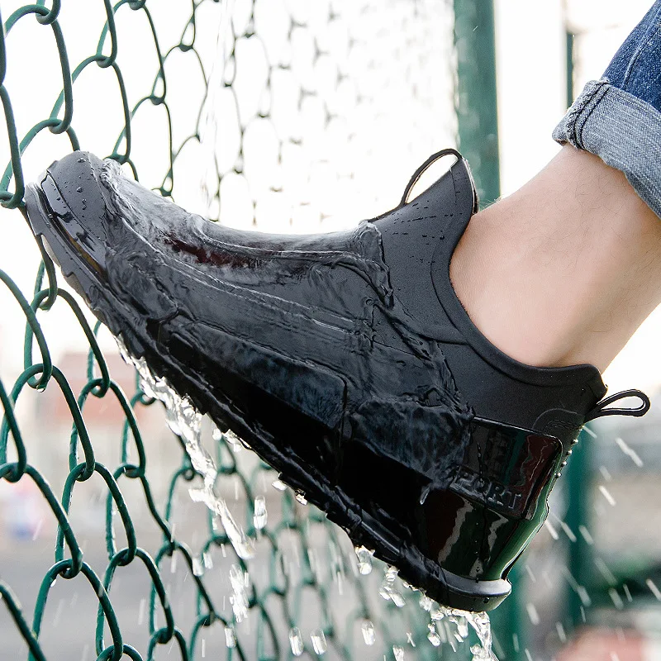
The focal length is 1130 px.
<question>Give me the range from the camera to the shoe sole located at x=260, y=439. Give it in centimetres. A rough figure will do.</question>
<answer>53 centimetres</answer>
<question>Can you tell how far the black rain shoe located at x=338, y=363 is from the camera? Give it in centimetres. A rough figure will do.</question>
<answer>53 centimetres</answer>
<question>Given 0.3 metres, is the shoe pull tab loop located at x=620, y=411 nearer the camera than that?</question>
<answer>no</answer>
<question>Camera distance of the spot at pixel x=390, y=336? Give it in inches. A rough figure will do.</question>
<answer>21 inches</answer>
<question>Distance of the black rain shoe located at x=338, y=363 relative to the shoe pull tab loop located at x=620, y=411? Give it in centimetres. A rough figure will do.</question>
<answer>14 centimetres</answer>
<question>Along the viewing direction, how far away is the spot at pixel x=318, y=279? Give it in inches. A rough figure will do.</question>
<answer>22 inches</answer>
